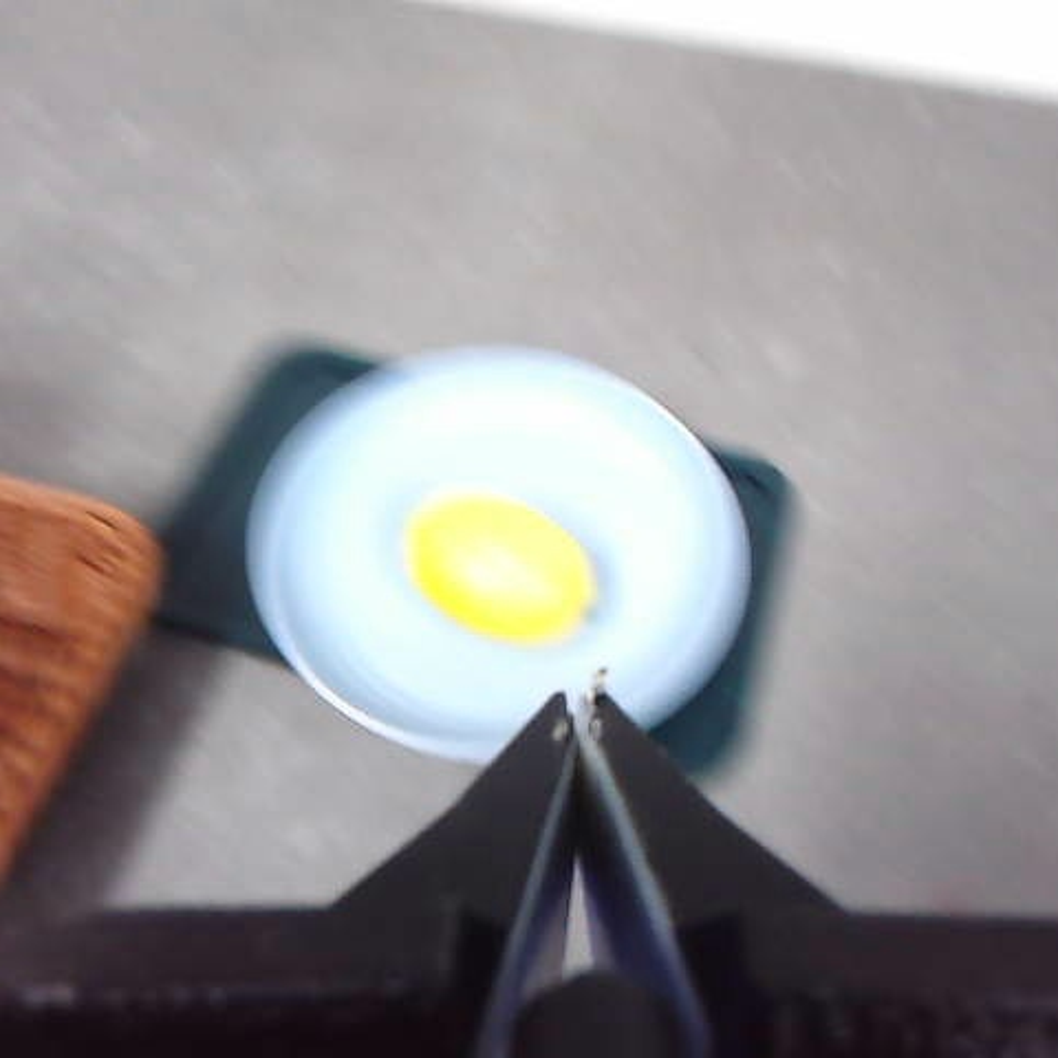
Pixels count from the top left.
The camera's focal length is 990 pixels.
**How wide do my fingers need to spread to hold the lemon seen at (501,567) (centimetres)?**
5.3

